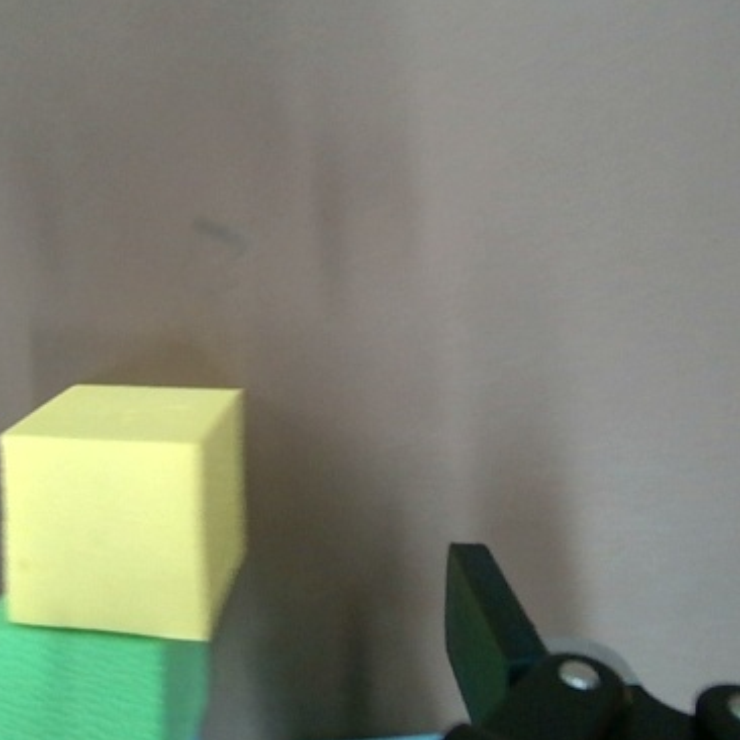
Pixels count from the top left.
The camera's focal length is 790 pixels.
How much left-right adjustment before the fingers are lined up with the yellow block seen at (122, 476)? Left: 0.031 m.
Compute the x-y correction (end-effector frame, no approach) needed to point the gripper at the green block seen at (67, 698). Left: 0.049 m, down: 0.065 m.
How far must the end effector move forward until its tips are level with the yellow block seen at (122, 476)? 0.060 m.
